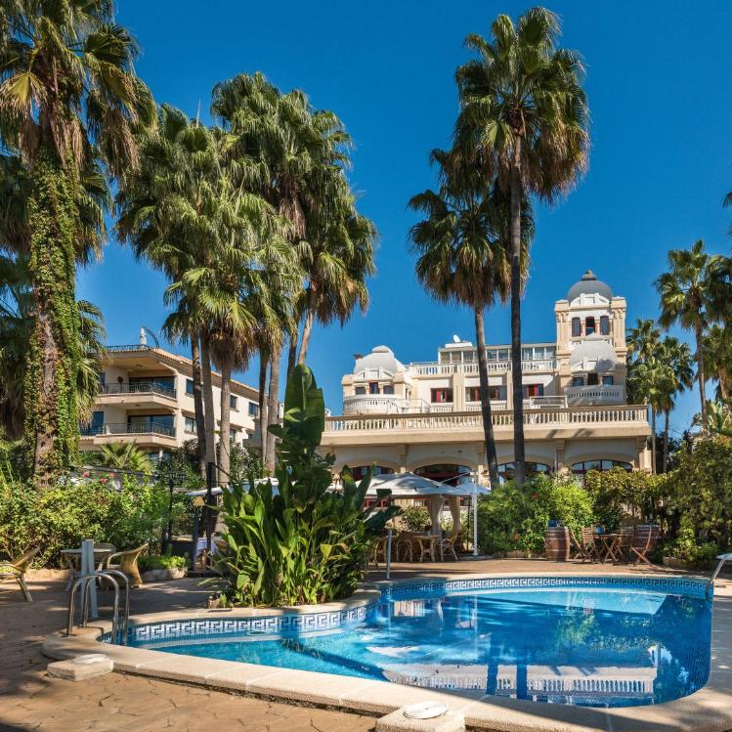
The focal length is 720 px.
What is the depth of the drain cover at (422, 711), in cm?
479.5
